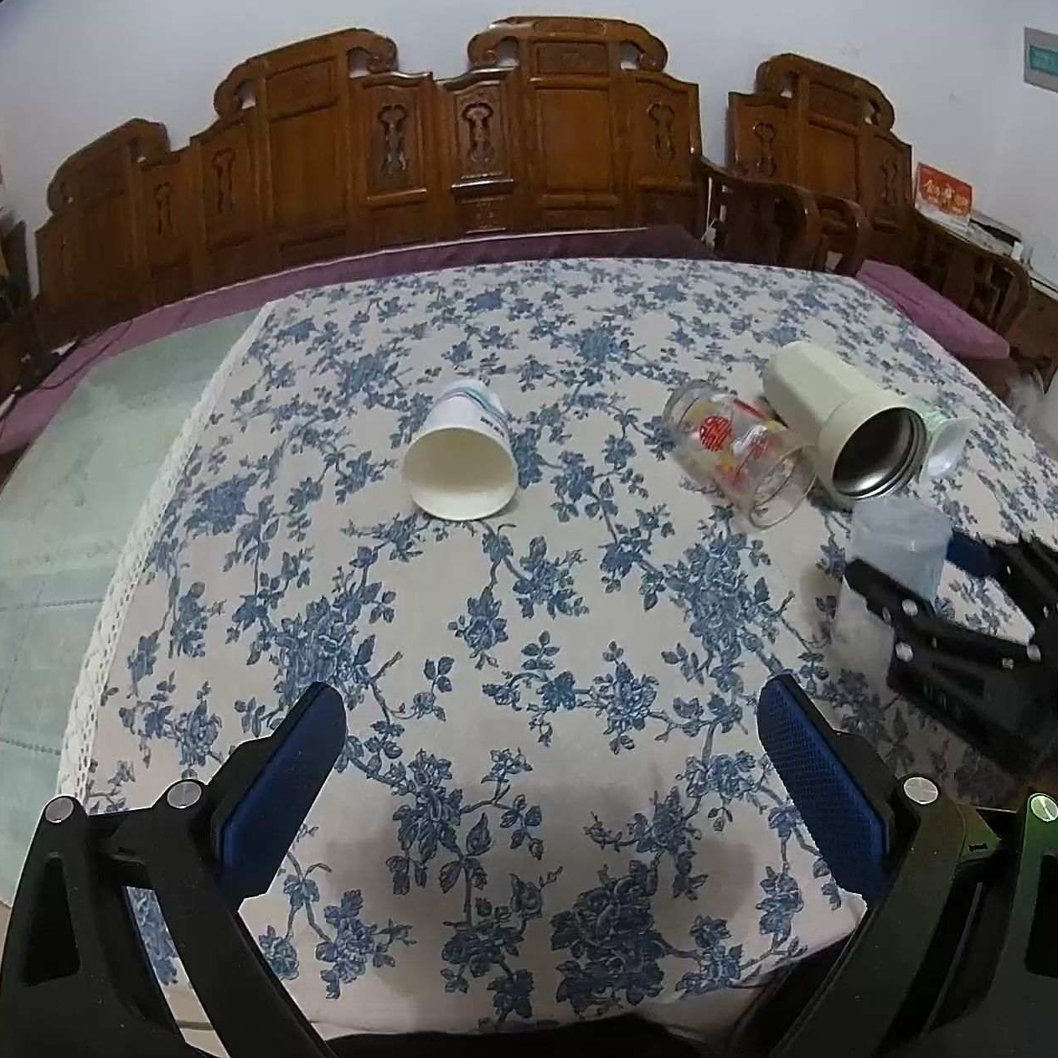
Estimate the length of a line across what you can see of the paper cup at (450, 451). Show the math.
True size ≈ 6.5 cm
Edges: (403, 459), (509, 442)
Size in pixels = sqrt((509 - 403)^2 + (459 - 442)^2) = 107 px
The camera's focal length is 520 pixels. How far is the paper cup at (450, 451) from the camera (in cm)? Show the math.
Distance = focal length * true size / size in pixels = 520 * 6.5 / 107 = 31.6 cm
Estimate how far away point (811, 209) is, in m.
0.717
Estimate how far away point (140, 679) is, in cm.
24.0
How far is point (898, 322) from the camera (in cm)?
61.8
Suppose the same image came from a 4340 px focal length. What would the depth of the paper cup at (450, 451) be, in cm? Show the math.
Distance = focal length * true size / size in pixels = 4340 * 6.5 / 107 = 263.6 cm
